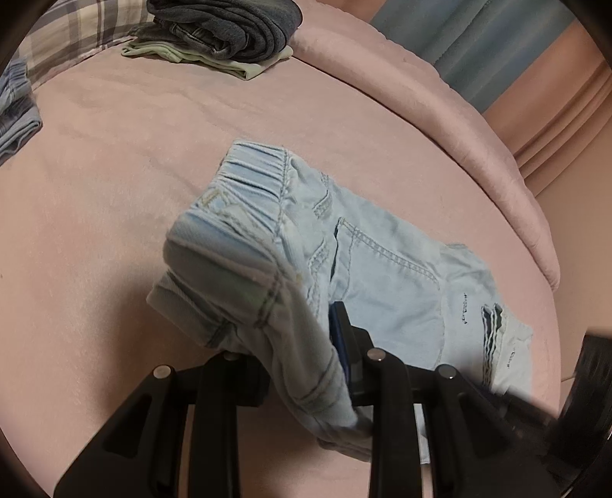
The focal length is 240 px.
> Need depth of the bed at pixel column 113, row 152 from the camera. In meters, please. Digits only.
0.122
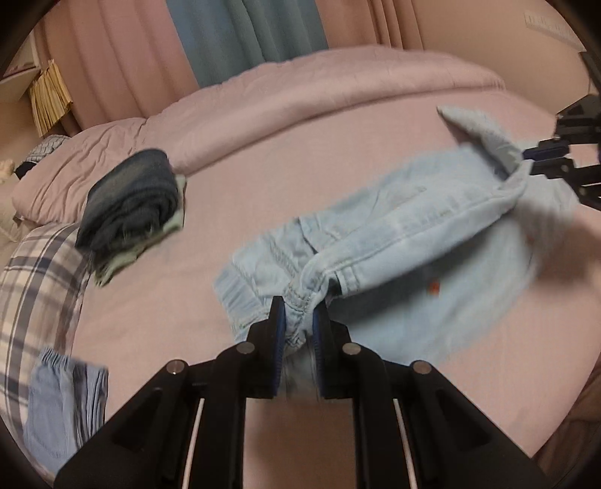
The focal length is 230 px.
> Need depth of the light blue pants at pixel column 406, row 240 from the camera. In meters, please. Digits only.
0.113
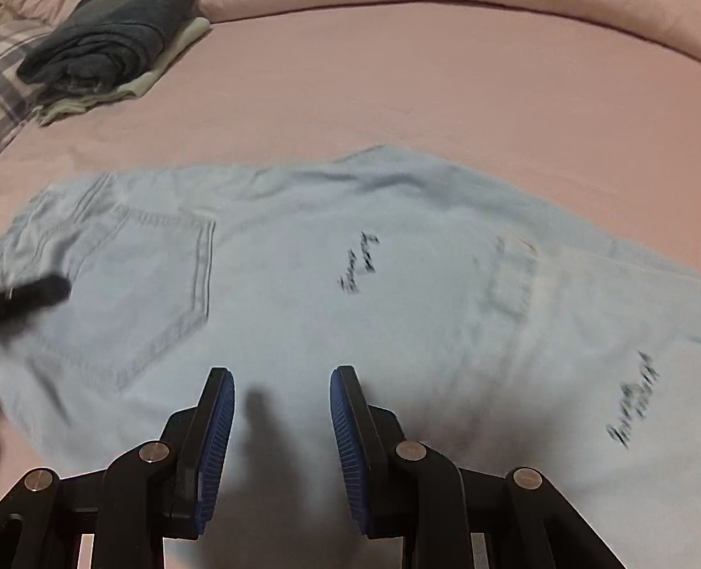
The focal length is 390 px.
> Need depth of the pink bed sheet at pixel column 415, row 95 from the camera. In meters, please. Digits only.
0.257
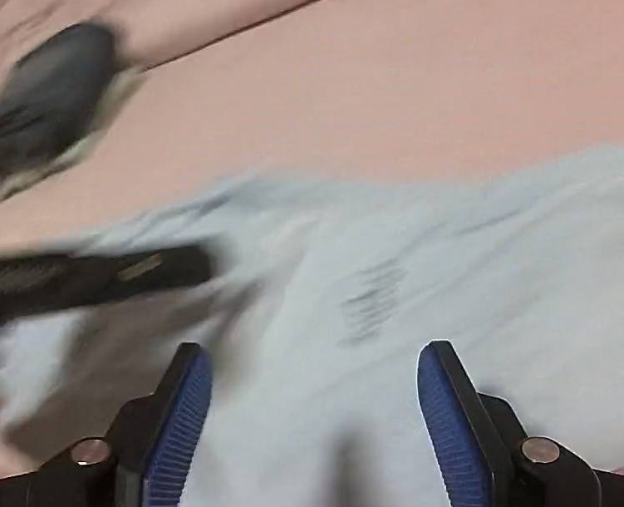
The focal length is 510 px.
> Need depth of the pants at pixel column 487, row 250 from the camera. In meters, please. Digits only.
0.207
